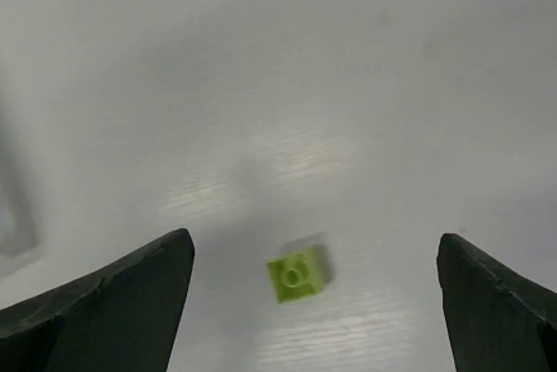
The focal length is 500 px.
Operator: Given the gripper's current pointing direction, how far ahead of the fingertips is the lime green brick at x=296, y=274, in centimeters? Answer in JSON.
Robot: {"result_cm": 9.4}
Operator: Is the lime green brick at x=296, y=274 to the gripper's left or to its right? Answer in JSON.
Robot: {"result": "left"}
